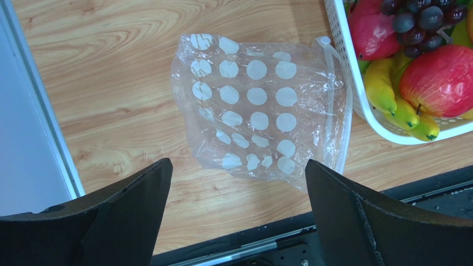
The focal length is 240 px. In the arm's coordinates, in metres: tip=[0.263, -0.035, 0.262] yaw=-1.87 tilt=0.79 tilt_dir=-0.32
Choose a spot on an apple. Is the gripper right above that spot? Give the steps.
Apple: at (436, 84)
Spot straight below the gripper: (237, 135)
Offset right in the image: about 0.210 m
Offset up in the image: about 0.065 m
Image right, in the arm's axes = (cos(yaw), sin(yaw)) = (cos(-1.87), sin(-1.87)) = (-0.295, -0.956)
Image up, in the arm's axes = (-sin(yaw), cos(yaw)) = (0.956, -0.295)
Move = offset right * image right + offset up * image up = 0.210 * (-0.295, -0.956) + 0.065 * (0.956, -0.295) = (0.000, -0.220) m
Goal = tip + move = (0.263, -0.035) + (0.000, -0.220) = (0.263, -0.255) m
Length of the move = sqrt(0.000^2 + (-0.220)^2) = 0.220 m
Lined up (within 0.02 m)? 0.220 >= 0.02, so no
